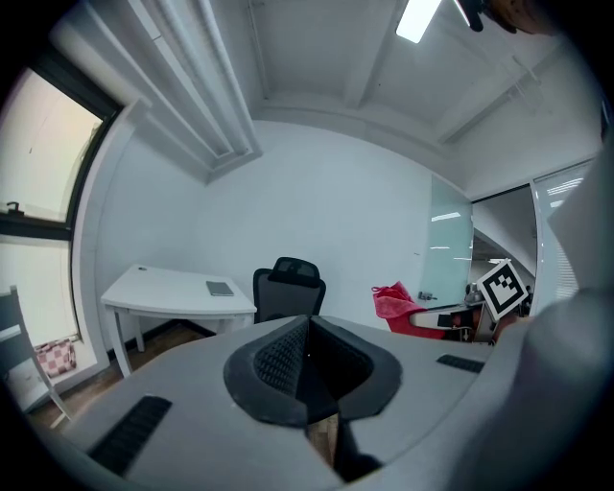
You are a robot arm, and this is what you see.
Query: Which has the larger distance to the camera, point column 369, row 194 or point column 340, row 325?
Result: point column 369, row 194
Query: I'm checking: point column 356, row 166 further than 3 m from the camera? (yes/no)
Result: no
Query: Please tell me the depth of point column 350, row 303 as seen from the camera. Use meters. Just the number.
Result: 1.27
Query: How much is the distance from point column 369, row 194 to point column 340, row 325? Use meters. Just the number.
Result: 1.50
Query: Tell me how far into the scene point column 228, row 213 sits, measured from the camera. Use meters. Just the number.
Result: 1.28
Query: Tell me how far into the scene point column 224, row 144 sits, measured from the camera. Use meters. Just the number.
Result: 1.19
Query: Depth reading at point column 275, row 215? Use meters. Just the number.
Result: 1.30
